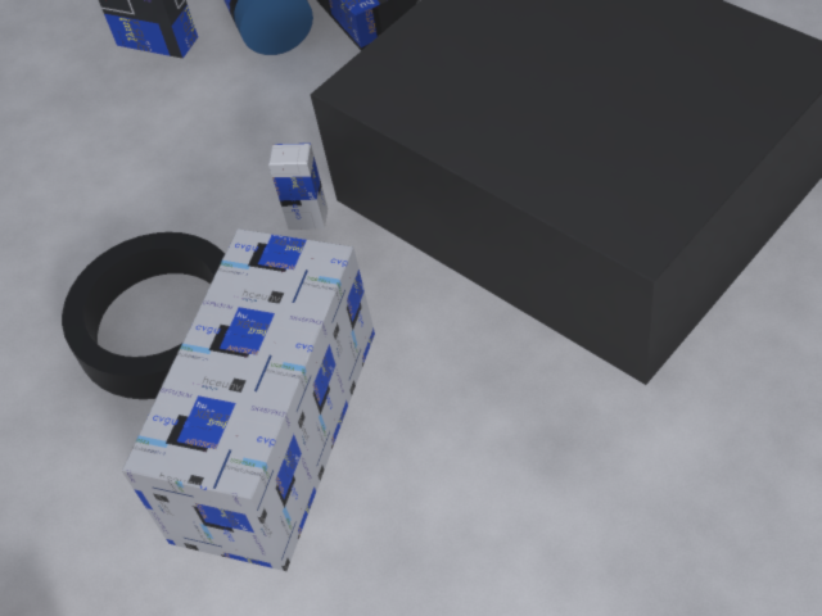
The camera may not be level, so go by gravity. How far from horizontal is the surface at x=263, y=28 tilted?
90 deg.
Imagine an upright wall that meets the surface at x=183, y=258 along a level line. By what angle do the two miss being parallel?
1 deg.
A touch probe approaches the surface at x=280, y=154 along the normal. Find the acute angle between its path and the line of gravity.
0 deg.
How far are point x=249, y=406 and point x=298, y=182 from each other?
0.177 metres.
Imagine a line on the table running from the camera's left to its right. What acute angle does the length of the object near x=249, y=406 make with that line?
74 deg.
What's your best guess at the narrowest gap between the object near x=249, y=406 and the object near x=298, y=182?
0.064 metres.
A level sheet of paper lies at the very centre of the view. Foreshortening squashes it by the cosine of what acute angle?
37 deg.
